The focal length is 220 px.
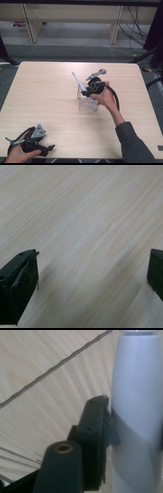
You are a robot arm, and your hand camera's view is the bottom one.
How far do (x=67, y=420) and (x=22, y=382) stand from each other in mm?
66

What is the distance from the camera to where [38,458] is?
19.7 cm

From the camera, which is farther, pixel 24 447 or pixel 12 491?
pixel 24 447

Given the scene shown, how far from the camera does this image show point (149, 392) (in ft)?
0.26

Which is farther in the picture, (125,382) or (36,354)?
(36,354)

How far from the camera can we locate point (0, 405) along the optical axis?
0.732ft

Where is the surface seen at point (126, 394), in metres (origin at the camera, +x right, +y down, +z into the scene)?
(0.018, -0.007, 0.083)

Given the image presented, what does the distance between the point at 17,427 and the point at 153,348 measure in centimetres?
16.3

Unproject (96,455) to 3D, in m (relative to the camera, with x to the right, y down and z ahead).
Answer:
(0.005, 0.015, 0.073)

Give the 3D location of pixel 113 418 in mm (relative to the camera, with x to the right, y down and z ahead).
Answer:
(14, 3, 90)

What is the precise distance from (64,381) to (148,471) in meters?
0.15

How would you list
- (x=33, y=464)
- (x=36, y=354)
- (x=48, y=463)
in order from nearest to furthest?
(x=48, y=463), (x=33, y=464), (x=36, y=354)

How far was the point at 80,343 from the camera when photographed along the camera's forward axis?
23.2 cm

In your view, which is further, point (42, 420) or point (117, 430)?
point (42, 420)

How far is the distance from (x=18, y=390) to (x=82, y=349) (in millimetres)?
77

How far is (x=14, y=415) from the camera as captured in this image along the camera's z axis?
217 millimetres

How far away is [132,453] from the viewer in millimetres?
87

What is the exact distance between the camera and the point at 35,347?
24.2 cm

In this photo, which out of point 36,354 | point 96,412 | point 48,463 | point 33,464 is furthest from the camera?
point 36,354

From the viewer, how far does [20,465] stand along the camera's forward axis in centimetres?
19.8

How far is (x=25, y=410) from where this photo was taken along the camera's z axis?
216 mm
